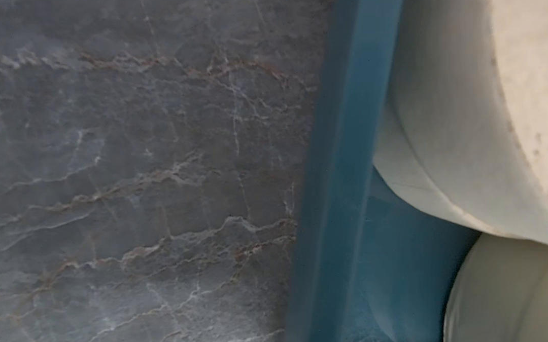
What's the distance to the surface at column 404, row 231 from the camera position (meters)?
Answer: 0.136 m
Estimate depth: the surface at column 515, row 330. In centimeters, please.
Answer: 10.4 cm
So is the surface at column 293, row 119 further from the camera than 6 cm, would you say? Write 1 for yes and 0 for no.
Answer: 1
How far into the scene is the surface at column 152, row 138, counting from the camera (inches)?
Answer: 4.8 in
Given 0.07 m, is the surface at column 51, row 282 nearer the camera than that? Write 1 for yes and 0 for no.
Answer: 0
